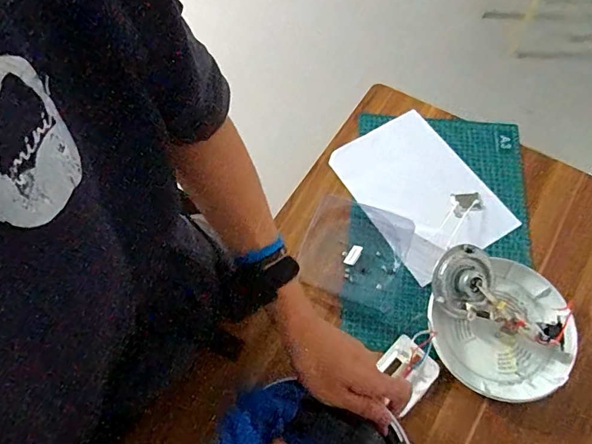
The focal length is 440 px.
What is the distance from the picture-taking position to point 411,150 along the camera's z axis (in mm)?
807

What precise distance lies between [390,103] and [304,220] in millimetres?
307

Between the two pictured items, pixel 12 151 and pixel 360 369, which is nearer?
pixel 12 151

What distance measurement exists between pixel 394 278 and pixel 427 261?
0.06 meters

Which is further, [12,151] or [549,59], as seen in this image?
[549,59]

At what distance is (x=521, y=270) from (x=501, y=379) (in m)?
0.17

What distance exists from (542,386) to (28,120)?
2.257 feet

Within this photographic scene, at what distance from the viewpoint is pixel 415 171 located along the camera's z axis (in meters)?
0.79

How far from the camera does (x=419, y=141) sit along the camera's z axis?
811mm

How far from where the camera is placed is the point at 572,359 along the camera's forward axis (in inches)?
24.61

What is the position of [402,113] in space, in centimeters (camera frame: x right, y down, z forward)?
(20.4, -20.7, 83.4)

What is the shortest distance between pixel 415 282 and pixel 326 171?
9.82 inches

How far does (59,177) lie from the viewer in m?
0.25

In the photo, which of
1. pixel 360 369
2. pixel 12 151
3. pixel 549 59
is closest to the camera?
pixel 12 151

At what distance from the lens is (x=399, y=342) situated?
2.186 feet

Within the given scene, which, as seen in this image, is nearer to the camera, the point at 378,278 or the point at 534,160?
the point at 378,278

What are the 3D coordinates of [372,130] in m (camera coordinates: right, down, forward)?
(0.145, -0.172, 0.824)

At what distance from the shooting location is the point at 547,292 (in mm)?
672

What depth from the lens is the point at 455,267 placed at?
2.168 ft

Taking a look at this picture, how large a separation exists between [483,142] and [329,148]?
0.28 meters

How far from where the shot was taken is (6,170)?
8.59 inches

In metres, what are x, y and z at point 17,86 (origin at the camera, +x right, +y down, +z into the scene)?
(-0.136, -0.067, 0.213)

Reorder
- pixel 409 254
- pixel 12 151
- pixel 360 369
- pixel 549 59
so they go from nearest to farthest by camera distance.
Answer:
pixel 12 151, pixel 360 369, pixel 409 254, pixel 549 59
